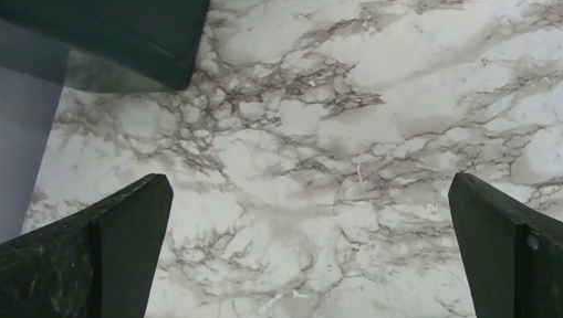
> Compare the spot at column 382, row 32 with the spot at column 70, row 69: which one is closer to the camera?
the spot at column 382, row 32
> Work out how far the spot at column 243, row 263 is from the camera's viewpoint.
~52.7 centimeters
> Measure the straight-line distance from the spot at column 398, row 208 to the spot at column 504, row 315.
~34.7 centimeters
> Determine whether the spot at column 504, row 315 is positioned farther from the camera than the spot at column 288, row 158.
no
